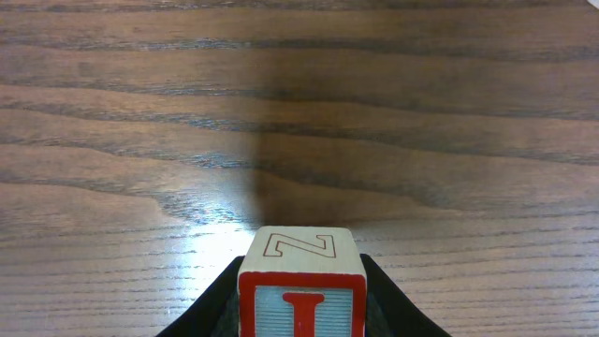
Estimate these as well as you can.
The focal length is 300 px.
The image puts pixel (401,230) at a depth of 11.2 centimetres.
From the viewpoint of this photo, pixel (437,65) is 10.1 centimetres away.
The depth at pixel (23,157) is 10.9 centimetres.
The distance from the camera to pixel (428,209) is 11.1 centimetres.
